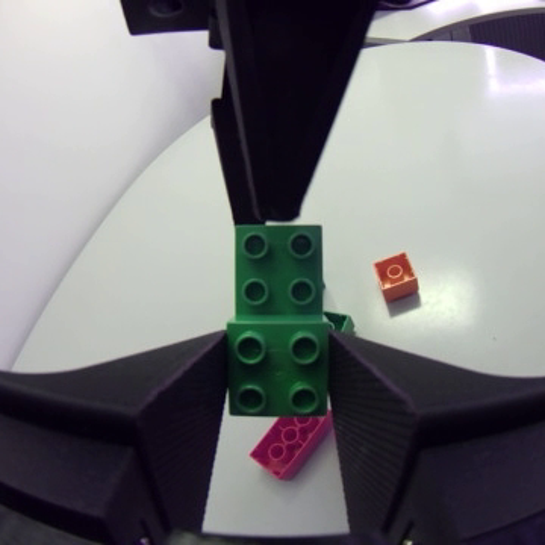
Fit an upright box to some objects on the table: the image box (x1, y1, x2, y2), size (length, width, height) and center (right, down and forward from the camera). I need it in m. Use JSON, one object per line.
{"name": "orange toy brick", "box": [374, 253, 418, 301], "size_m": [0.034, 0.032, 0.024], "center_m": [0.107, 0.007, 0.283]}

